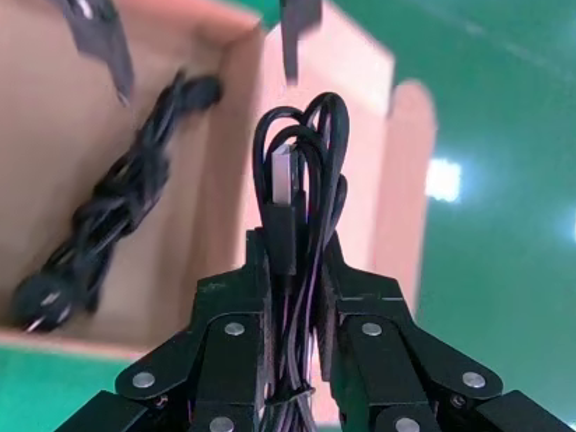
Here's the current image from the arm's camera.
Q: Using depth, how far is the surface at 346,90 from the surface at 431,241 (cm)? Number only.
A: 16.1
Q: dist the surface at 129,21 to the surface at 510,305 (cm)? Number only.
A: 44.7
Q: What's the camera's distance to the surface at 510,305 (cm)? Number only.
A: 61.9
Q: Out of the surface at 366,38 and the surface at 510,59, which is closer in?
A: surface at 366,38
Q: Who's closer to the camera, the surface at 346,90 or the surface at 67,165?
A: surface at 67,165
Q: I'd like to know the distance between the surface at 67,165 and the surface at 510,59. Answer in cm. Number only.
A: 46.8
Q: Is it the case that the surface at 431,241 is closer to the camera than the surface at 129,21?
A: no
